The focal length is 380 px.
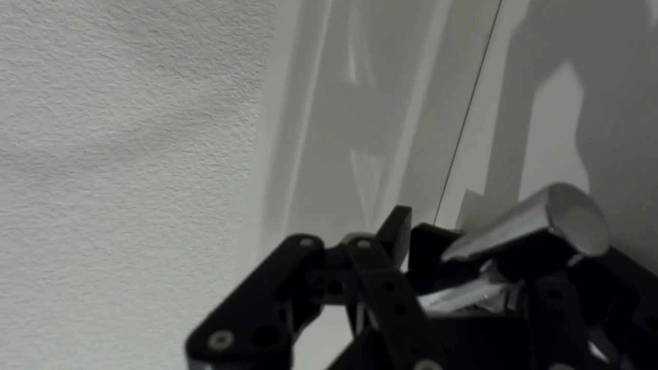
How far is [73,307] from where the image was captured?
32.3cm

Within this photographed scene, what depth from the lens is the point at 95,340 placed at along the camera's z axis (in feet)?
1.108

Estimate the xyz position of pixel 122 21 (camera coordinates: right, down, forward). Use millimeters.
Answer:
(-152, -119, 274)

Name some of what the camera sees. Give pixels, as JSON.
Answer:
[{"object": "silver lever handle", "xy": [529, 220]}]

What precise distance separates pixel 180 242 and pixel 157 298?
0.059 m

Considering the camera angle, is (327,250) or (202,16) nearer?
(327,250)

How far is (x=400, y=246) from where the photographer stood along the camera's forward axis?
0.126 m

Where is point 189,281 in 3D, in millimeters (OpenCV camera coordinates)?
(-130, 88, 345)

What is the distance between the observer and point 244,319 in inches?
3.57

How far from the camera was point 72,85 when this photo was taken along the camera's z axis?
0.910ft

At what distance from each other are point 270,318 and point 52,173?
285mm

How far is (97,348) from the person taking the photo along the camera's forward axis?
1.117 ft

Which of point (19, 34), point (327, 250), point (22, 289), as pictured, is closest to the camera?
point (327, 250)

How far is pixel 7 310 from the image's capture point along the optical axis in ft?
1.017

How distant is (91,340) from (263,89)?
27.0 centimetres

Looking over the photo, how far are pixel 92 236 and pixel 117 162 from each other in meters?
0.066

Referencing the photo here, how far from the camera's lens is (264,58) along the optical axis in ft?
1.003

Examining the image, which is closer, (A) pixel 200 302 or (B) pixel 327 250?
(B) pixel 327 250
